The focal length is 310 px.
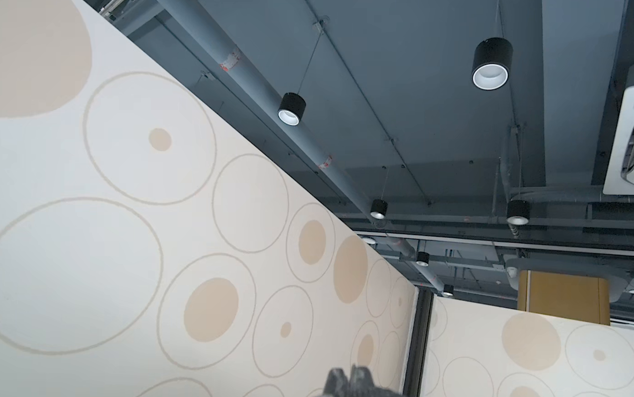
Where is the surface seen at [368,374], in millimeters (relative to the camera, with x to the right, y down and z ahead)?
(18, 57, 102)

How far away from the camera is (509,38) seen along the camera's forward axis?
6.082 ft

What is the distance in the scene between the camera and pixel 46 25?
21.5 cm

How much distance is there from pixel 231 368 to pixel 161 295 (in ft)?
0.366

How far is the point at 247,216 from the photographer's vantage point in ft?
1.106

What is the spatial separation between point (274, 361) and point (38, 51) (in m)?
0.334

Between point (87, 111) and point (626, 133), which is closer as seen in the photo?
point (87, 111)

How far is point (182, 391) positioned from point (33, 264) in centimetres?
15.5

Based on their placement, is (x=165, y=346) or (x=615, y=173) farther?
(x=615, y=173)

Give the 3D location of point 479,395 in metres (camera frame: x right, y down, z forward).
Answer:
(0.335, 0.378, 0.583)

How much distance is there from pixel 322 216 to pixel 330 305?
0.420ft

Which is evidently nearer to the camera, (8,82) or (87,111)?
(8,82)

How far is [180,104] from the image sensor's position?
0.920 feet

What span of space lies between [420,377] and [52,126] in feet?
2.391

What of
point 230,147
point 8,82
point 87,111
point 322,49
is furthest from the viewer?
point 322,49

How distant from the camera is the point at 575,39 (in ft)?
4.526

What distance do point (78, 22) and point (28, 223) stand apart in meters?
0.128

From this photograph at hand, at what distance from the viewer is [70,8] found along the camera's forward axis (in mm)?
224

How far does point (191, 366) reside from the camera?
0.293 m

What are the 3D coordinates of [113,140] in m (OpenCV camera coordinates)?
(-0.148, -0.040, 0.245)

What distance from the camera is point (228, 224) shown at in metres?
0.320

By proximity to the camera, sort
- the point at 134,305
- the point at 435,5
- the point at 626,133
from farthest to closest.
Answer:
1. the point at 435,5
2. the point at 626,133
3. the point at 134,305

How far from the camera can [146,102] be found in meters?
0.260
